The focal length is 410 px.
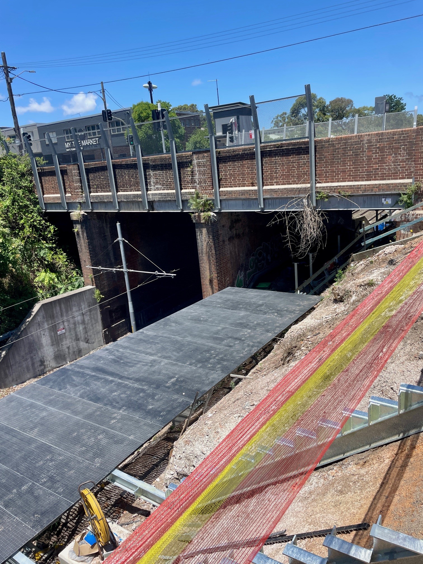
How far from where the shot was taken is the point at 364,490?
4.41 meters

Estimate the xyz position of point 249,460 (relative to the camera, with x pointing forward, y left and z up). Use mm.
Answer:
(2641, -246, -1162)

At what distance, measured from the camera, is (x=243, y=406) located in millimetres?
7684

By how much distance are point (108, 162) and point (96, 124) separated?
6.57m

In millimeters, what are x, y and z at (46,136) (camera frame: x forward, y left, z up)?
(17969, 7279, 6450)

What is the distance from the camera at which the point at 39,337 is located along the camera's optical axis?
17.1 meters

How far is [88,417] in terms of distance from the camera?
7309 millimetres

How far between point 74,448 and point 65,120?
2107 centimetres

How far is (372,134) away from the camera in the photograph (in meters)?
10.8

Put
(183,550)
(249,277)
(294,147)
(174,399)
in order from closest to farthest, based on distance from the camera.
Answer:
(183,550) < (174,399) < (294,147) < (249,277)

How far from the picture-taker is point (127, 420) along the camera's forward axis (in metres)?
7.06

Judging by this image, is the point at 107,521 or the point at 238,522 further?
the point at 107,521

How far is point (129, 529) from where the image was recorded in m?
6.21

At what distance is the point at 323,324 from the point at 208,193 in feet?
21.1

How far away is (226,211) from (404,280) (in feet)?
33.9

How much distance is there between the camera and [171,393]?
7.81 m

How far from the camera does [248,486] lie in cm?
258

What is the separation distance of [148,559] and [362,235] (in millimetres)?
16581

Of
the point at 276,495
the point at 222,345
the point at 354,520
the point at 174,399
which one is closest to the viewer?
the point at 276,495

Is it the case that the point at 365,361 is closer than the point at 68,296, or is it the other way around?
the point at 365,361

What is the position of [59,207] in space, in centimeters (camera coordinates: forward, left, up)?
(1905, 711, 348)

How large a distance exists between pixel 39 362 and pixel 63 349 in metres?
1.25

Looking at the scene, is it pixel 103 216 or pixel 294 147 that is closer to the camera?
pixel 294 147
